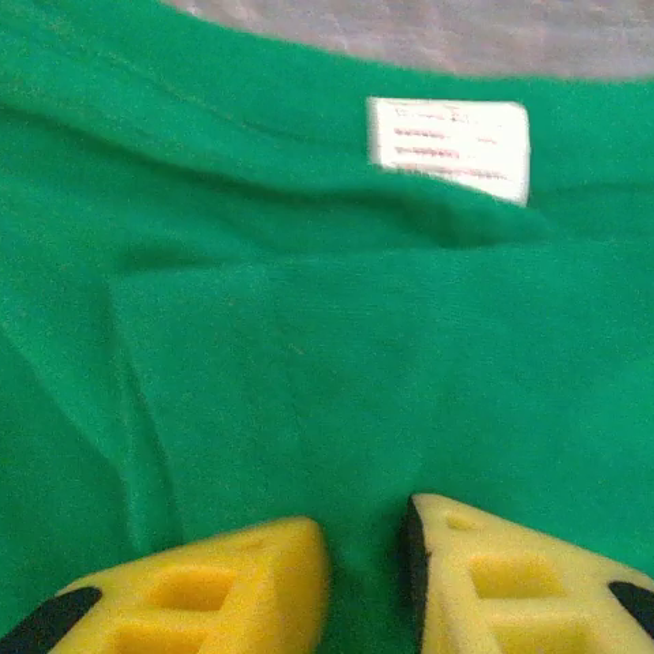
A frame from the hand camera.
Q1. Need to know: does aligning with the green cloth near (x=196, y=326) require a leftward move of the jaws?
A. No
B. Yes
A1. B

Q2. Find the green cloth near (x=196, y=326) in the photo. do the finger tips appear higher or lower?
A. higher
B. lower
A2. B

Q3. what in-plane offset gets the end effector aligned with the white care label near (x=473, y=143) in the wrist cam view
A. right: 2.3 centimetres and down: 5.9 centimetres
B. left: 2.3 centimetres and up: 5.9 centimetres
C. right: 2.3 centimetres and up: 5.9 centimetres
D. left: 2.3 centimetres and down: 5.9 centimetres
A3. C

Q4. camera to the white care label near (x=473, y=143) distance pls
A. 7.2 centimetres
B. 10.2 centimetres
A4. B

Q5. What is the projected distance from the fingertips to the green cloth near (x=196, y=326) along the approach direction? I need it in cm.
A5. 0.7 centimetres

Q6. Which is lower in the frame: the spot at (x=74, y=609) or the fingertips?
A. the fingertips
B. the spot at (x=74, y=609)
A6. B

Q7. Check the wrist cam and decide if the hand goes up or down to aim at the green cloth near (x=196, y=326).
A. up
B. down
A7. A

